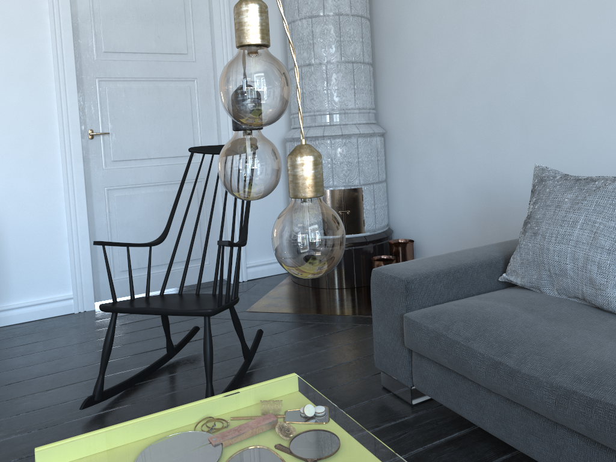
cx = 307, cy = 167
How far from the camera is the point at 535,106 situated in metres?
2.72

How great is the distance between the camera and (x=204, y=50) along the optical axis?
3.79m

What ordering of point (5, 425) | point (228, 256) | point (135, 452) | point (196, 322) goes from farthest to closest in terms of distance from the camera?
point (135, 452) > point (228, 256) > point (196, 322) > point (5, 425)

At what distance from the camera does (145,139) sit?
361 cm

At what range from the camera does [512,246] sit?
2272mm

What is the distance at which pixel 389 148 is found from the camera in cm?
382

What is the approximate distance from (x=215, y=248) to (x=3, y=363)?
61.0 inches

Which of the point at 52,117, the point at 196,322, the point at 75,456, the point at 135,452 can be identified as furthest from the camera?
the point at 135,452

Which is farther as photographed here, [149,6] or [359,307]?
[149,6]

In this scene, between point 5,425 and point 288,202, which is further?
point 288,202

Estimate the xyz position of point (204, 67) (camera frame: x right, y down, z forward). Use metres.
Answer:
(-0.74, -0.72, 3.80)

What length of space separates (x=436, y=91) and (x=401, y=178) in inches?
27.3

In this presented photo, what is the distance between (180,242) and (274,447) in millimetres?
7723

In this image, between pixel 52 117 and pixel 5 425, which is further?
pixel 52 117

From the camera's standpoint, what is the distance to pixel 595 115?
2.44m

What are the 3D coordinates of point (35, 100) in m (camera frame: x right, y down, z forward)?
(-1.67, -0.41, 3.25)

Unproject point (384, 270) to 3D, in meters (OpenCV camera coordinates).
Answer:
(0.29, 0.39, 2.04)

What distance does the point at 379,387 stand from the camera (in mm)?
2113

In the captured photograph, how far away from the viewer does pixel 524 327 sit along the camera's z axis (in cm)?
164

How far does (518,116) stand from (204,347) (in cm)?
196

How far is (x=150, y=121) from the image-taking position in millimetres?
3620

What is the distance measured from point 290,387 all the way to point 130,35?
860 centimetres

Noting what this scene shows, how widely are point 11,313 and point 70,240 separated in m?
0.53
